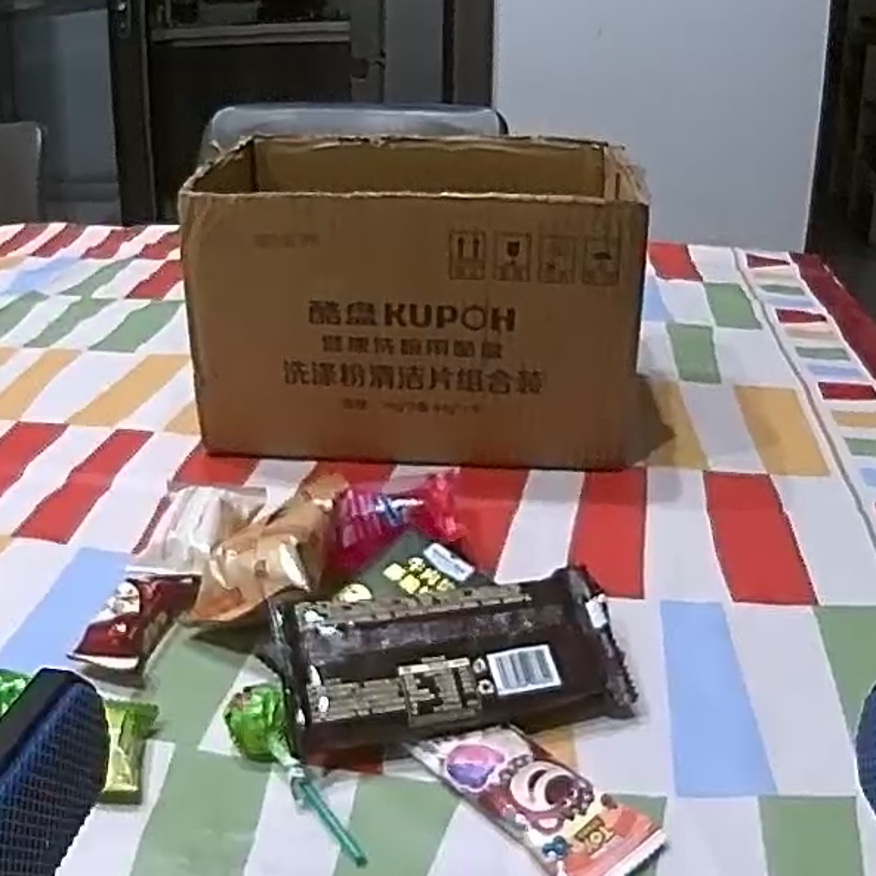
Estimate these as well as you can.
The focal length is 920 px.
1. Pushing the pink-printed packet near (582,836) from its left side in the image, would it travel toward the middle or the edge of the photo? Format: JSON
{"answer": "the edge"}
2. Which way should the pink-printed packet near (582,836) be pushed to move it toward the middle of the photo, left or right? Format: JSON
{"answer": "left"}
